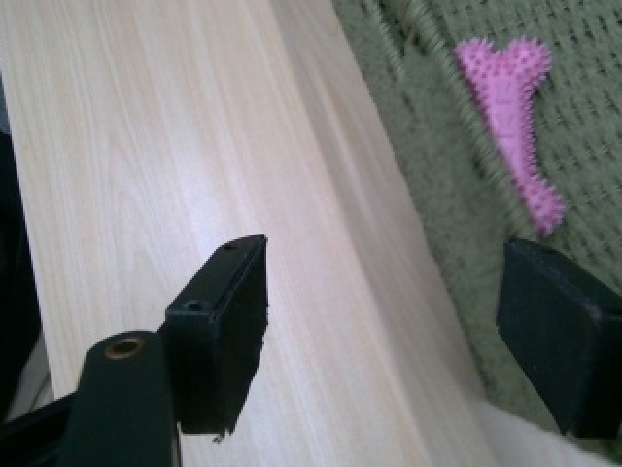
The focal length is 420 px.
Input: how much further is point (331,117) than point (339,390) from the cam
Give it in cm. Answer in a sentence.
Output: It's 4.0 cm deeper.
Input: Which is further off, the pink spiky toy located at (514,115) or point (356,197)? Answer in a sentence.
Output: Point (356,197) is farther.
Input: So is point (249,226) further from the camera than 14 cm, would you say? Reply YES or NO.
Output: YES
